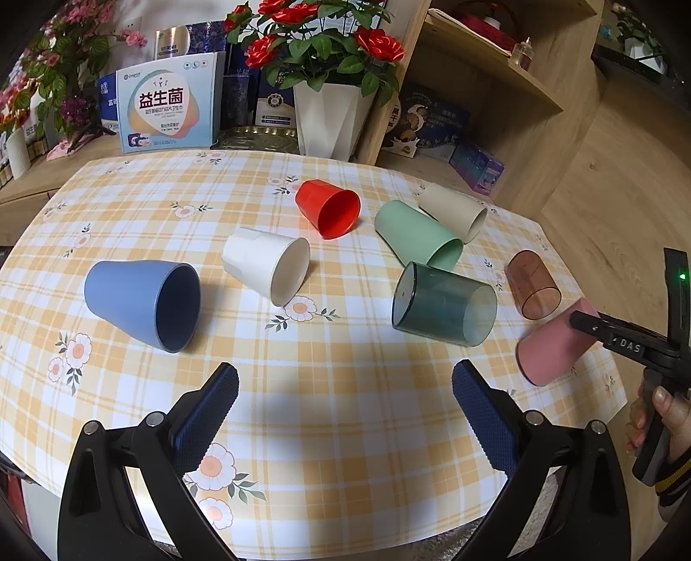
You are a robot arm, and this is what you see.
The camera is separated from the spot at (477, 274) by 35.7 centimetres.
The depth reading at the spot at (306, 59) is 30.6 centimetres.
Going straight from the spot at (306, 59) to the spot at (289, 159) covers 19.6 centimetres.
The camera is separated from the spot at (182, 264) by 17.0 centimetres.
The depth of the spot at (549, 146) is 43.9 centimetres.
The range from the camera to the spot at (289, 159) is 44.9 centimetres.
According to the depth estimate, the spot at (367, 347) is 23.7 centimetres from the camera.
